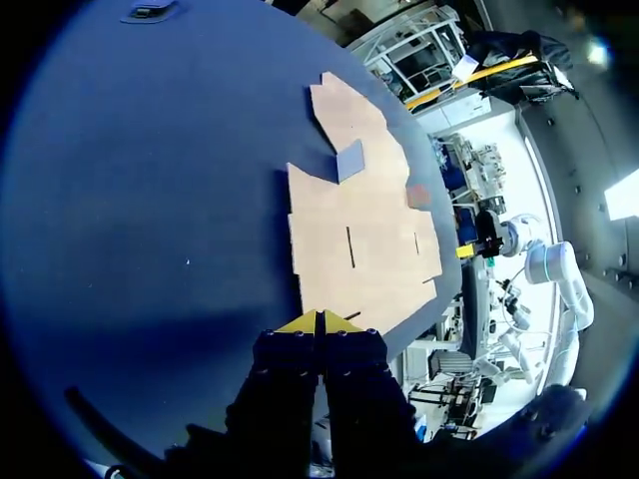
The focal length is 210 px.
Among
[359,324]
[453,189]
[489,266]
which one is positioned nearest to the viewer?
[359,324]

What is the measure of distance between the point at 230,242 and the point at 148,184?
7.0cm

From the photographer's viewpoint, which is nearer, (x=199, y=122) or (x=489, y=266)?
(x=199, y=122)

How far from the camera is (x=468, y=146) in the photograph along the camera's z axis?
11.833ft

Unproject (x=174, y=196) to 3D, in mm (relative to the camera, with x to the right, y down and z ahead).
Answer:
(-93, -24, 109)

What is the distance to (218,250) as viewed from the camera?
4.88 inches

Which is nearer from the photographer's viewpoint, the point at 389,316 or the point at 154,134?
the point at 154,134

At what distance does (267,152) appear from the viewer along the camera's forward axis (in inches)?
6.58

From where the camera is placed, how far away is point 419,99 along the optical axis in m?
0.915

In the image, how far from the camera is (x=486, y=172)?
138.90 inches

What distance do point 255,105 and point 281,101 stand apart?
0.038 meters

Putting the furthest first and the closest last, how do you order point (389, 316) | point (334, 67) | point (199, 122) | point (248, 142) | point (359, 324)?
1. point (334, 67)
2. point (389, 316)
3. point (359, 324)
4. point (248, 142)
5. point (199, 122)

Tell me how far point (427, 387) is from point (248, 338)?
2285mm

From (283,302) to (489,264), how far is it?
185.00 inches

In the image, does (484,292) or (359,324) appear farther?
(484,292)

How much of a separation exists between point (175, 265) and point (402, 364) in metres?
2.025

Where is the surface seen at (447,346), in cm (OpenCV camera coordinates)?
(94.2, 83.9, 119.7)

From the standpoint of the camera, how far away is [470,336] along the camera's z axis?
1.025m

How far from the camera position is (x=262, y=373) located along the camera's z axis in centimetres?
6.4

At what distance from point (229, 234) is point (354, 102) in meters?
0.316

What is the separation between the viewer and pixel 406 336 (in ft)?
0.885

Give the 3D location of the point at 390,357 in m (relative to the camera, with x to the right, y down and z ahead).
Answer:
(0.092, 0.163, 0.233)

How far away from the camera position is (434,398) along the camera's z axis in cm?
180.4
